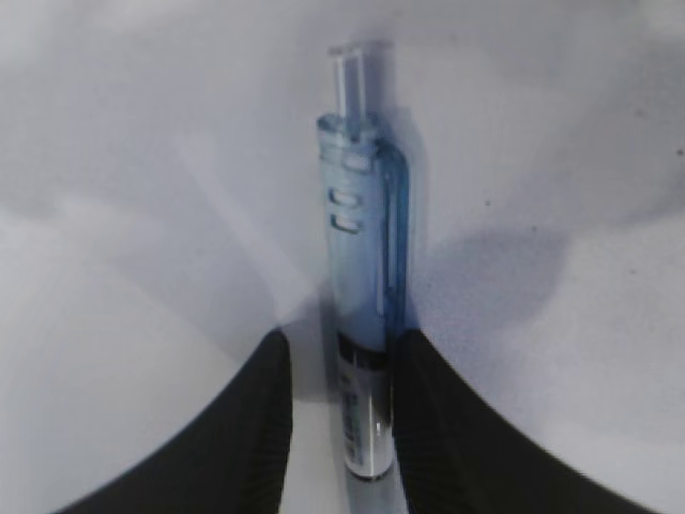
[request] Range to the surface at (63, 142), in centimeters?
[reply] 9.8 cm
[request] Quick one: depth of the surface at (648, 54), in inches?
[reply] 3.4 in
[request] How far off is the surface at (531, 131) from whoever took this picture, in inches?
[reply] 3.7 in
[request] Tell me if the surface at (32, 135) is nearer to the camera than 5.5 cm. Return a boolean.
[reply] false
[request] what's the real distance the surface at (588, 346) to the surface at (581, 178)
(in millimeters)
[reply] 40 mm
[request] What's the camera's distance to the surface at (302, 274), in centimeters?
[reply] 11.0 cm
